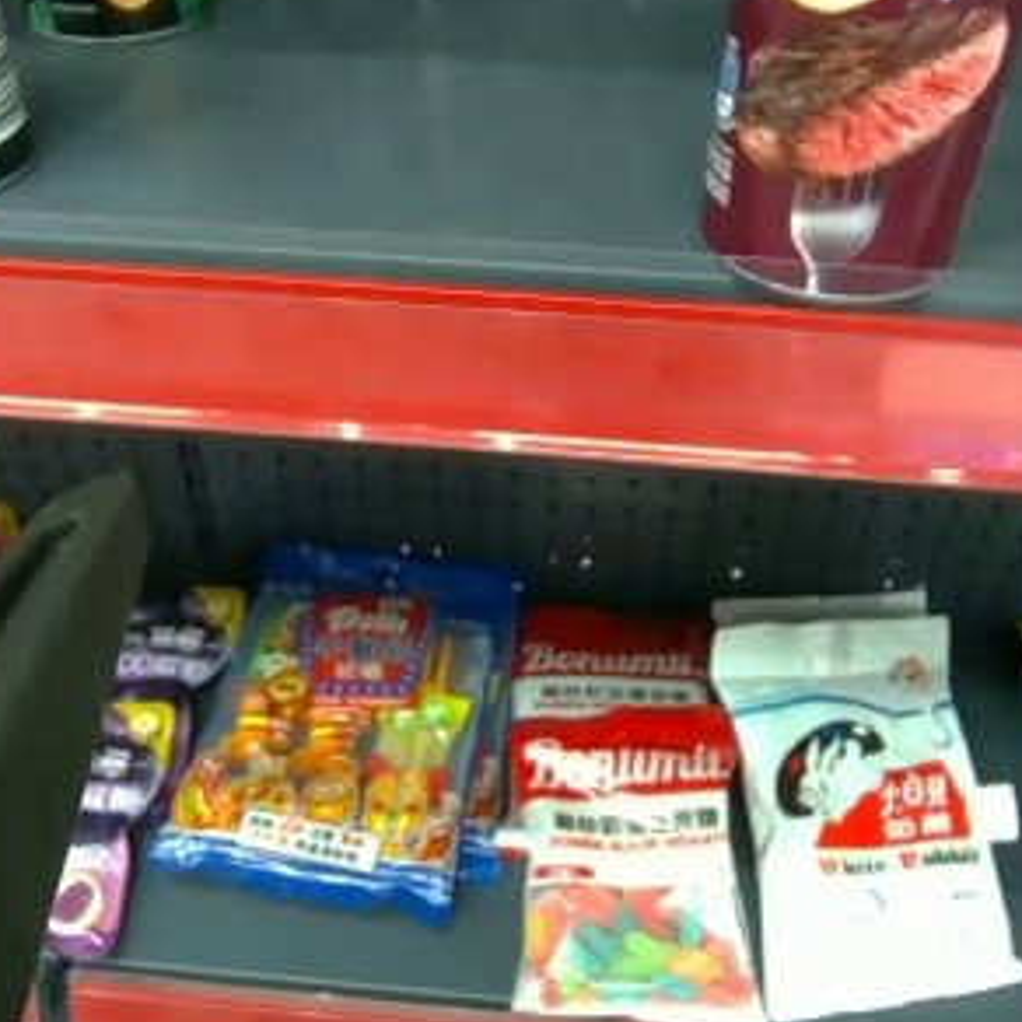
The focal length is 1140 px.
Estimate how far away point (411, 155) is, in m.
0.329
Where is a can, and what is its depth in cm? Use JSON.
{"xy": [880, 8], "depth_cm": 23.2}
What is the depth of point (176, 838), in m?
0.604
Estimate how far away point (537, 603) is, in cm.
74.8
